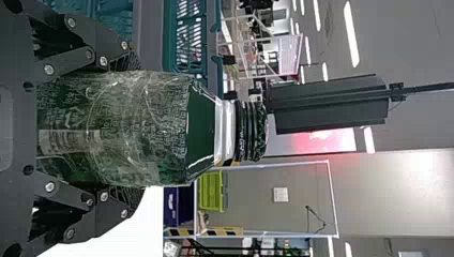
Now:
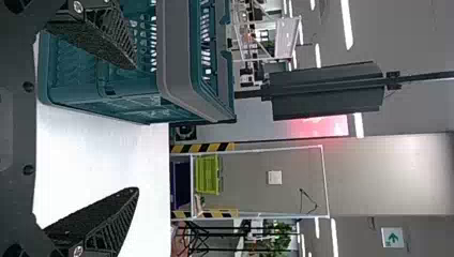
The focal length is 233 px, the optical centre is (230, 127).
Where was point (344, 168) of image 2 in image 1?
[353, 185]
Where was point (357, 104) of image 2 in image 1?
[361, 116]
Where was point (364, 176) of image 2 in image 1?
[375, 193]
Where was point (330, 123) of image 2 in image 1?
[338, 139]
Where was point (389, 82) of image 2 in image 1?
[393, 94]
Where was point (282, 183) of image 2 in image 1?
[288, 201]
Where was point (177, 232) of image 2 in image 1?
[181, 252]
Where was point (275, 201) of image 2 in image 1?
[282, 220]
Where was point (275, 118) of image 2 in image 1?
[279, 132]
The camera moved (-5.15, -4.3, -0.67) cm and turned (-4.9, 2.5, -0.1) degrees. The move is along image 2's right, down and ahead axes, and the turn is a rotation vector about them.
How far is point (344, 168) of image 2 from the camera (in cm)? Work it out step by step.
Same point in image 1: (353, 185)
Lens distortion: small
With the camera's turn undone = (353, 185) rotated by (4.9, -2.5, 0.1) degrees = (338, 163)
Disparity in x = 338 - 344 = -6 px, too small to triangulate
Estimated depth: about 210.8 cm
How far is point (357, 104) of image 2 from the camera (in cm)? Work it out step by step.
Same point in image 1: (361, 116)
Lens distortion: small
With the camera's turn undone = (361, 116) rotated by (4.9, -2.5, 0.1) degrees = (349, 97)
Disparity in x = 349 - 357 = -8 px, too small to triangulate
Estimated depth: about 153.6 cm
